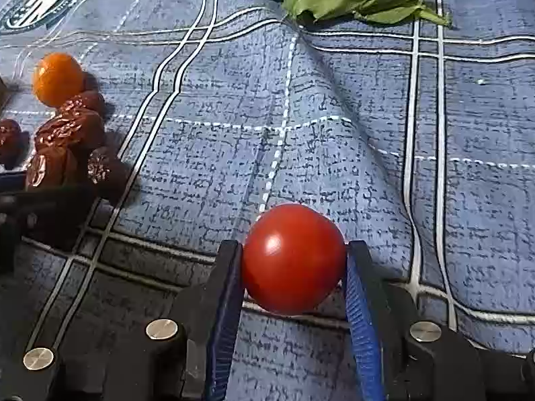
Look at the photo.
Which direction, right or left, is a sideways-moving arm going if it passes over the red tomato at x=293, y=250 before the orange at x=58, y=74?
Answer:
Left
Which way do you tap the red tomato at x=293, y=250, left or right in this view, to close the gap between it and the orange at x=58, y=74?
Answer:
Left
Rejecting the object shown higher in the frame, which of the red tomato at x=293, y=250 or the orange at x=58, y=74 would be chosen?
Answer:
The red tomato
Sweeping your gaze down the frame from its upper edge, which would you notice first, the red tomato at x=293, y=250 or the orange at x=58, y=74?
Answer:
The orange
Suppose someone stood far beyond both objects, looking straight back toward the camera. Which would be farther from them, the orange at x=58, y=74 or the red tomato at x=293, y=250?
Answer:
The red tomato
